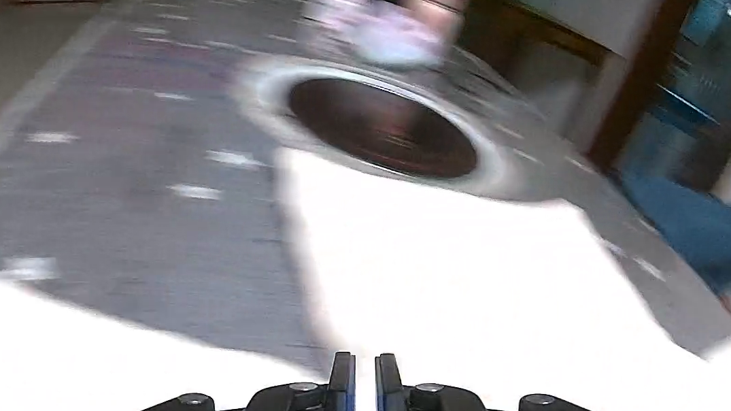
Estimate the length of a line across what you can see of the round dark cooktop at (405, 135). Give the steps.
True size ≈ 21.0 cm
Endpoints: (289, 96), (477, 160)
Size in pixels = √((477 − 289)² + (160 − 96)²) = 199 px
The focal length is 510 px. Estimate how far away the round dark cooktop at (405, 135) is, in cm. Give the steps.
Distance from the camera = focal length × true size / size in pixels = 510 × 21.0 / 199 = 53.8 cm
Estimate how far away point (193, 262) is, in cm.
25.8
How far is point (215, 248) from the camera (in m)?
0.274
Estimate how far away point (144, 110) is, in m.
0.377
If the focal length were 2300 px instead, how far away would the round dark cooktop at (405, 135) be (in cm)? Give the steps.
Distance from the camera = focal length × true size / size in pixels = 2300 × 21.0 / 199 = 242.7 cm
